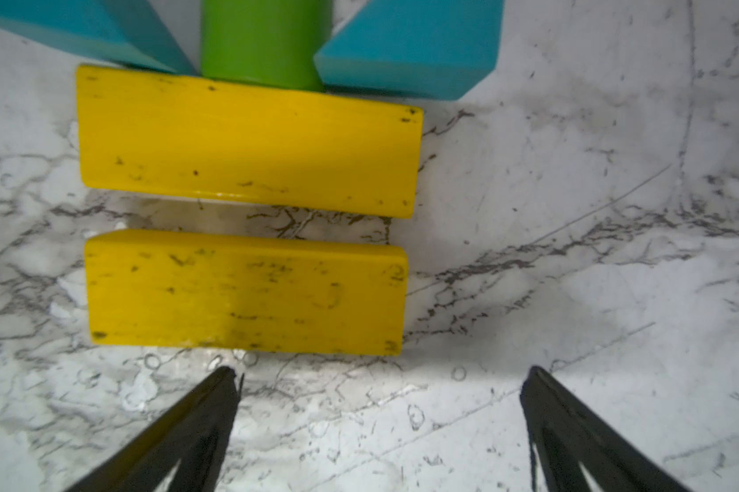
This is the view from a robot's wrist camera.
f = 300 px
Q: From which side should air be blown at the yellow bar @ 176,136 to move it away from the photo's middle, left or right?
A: right
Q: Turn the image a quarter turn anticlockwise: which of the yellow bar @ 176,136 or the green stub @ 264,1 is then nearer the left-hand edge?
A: the green stub
